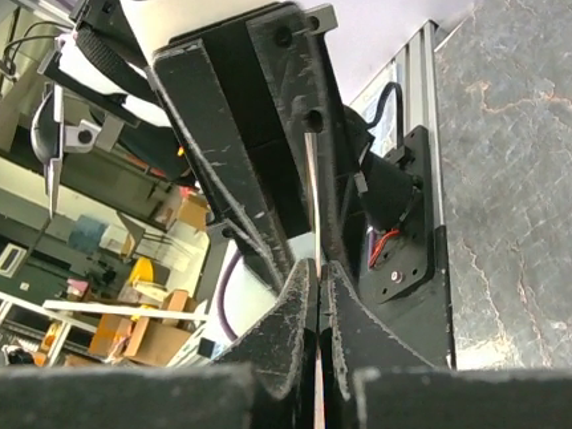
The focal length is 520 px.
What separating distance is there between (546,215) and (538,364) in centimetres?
10.4

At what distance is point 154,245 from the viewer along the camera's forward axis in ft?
18.95

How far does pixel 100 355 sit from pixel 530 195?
329.4cm

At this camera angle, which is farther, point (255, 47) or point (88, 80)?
point (88, 80)

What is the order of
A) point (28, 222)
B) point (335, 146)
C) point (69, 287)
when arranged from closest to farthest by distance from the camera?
point (335, 146) < point (28, 222) < point (69, 287)

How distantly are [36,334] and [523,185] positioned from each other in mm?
3763

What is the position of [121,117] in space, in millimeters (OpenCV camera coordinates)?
(-177, -105, 575)

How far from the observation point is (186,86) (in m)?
0.19

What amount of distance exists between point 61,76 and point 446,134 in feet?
1.25

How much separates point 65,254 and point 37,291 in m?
0.66

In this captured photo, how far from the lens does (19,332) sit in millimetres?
3570

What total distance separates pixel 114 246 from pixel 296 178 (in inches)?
227.14

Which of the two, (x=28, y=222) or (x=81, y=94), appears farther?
(x=28, y=222)

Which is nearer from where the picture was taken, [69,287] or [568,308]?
[568,308]

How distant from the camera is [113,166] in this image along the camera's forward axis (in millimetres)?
6187

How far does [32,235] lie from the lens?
463.5 centimetres

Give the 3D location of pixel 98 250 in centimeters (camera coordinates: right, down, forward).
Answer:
(-194.4, 37.4, 559.1)

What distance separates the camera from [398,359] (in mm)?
78

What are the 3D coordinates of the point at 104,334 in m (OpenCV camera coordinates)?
(-1.118, 0.739, 3.307)

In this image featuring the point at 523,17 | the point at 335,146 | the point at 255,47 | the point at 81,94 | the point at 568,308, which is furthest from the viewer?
the point at 81,94

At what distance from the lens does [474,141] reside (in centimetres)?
46.2

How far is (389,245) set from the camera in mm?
492

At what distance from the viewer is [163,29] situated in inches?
8.07
